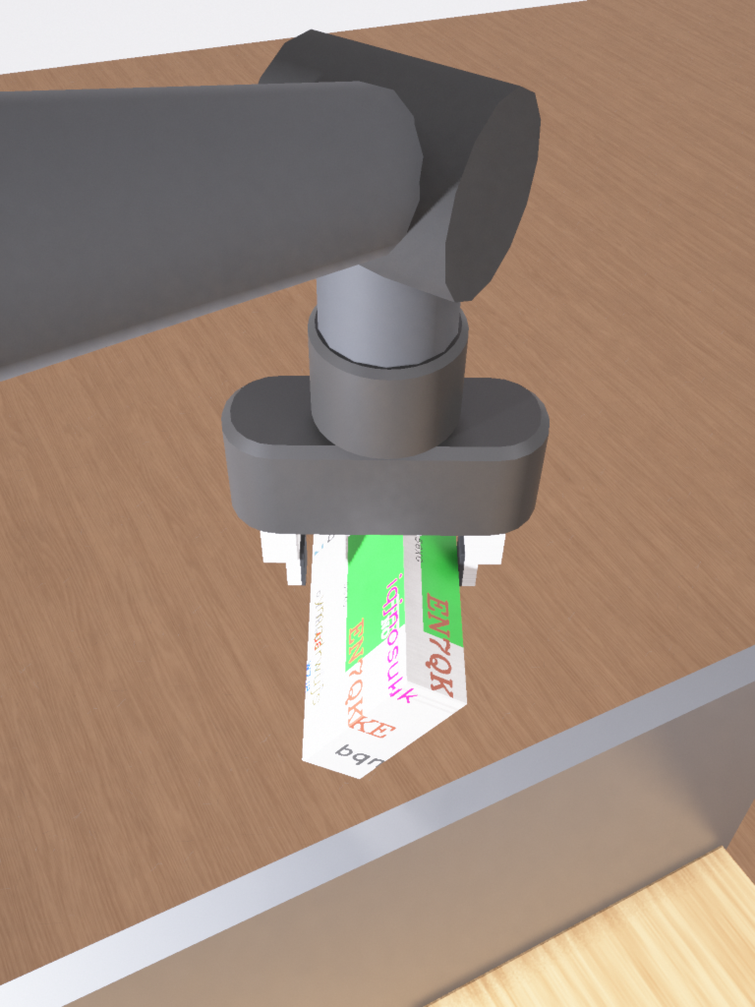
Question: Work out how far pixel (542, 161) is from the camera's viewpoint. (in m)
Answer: 3.75

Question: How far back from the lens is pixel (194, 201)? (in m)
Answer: 0.24

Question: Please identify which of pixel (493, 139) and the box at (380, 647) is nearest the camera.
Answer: pixel (493, 139)

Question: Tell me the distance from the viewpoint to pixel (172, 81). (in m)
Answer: 4.08

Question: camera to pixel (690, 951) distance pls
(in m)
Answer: 0.71

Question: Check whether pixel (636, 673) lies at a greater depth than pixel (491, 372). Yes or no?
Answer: no

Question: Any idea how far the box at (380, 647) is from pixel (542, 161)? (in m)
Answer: 3.53

